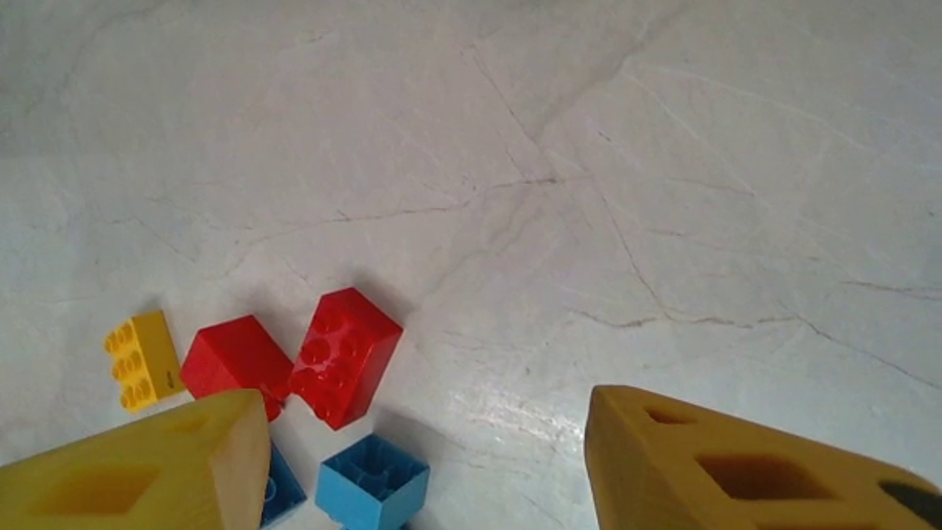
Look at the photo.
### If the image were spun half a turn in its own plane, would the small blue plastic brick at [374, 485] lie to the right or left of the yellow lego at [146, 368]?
left

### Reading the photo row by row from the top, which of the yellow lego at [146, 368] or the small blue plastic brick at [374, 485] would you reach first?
the yellow lego

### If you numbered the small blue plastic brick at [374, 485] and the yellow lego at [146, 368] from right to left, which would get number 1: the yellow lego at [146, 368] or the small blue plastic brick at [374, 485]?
the small blue plastic brick

